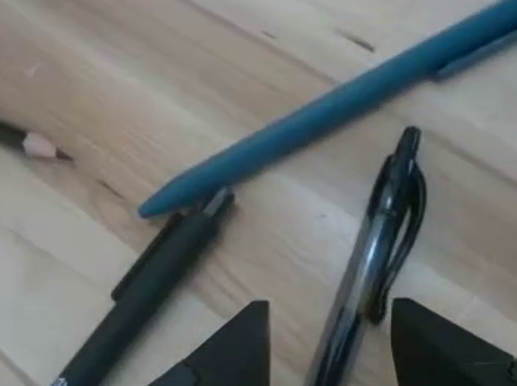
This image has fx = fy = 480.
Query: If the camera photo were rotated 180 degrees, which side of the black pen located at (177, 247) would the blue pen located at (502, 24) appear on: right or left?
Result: left
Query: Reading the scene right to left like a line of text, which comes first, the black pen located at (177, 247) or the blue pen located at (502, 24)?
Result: the blue pen
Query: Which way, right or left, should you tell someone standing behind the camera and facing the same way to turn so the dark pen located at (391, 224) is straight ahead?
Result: right
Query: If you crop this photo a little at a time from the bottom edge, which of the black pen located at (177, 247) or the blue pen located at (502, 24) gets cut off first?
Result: the black pen
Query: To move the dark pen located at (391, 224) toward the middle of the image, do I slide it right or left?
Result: left
